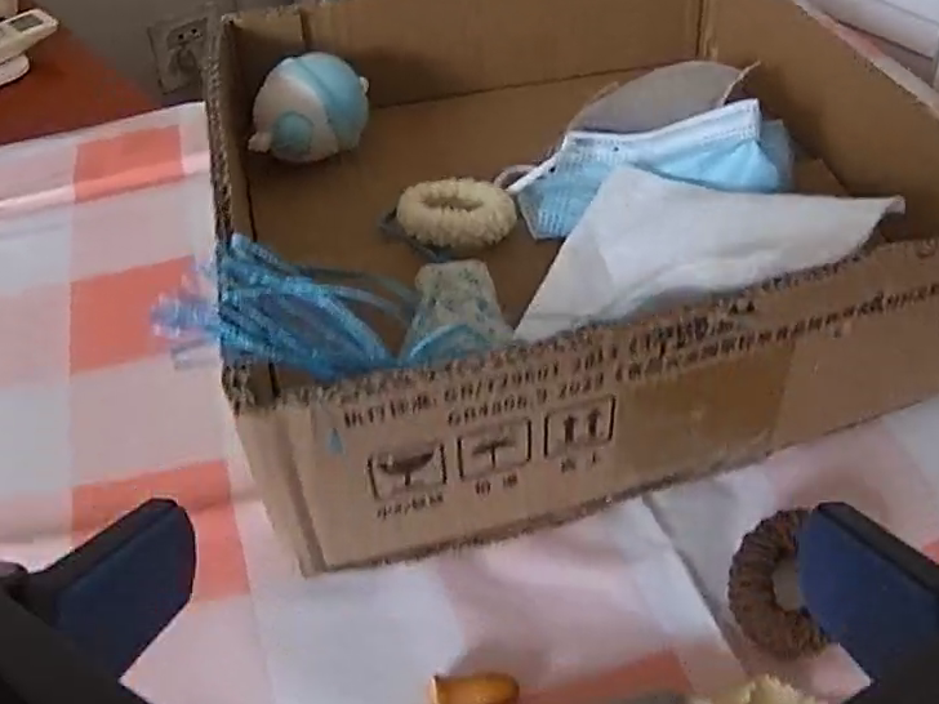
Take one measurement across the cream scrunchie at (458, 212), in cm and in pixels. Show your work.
True size ≈ 4.7 cm
Edges: (392, 216), (519, 216)
Apparent size = 519 − 392 = 127 px
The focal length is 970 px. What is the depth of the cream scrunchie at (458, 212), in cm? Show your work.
Depth = focal length × true size ÷ apparent size = 970 × 4.7 ÷ 127 = 35.9 cm
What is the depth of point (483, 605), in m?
0.271
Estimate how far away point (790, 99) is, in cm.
42.2
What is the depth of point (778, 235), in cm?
29.0
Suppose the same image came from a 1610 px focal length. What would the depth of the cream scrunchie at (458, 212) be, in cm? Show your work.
Depth = focal length × true size ÷ apparent size = 1610 × 4.7 ÷ 127 = 59.6 cm
